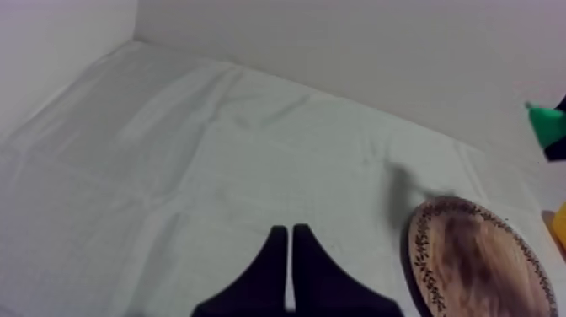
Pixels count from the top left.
What's the distance to the spot at x=430, y=155 from the camera position in mm?

It's 601 mm away.

Please compare the spot at x=432, y=201 and the spot at x=136, y=259 and say which is nearer to the camera.

The spot at x=136, y=259, I think.

Out of the spot at x=178, y=147 and the spot at x=533, y=217, which one is the farther away?

The spot at x=533, y=217, I'd say.

Give me the depth of the spot at x=504, y=275. [mm]

Somewhere near 370 mm.

Give me the depth of the spot at x=419, y=125. [mm]

Estimated at 697 mm.

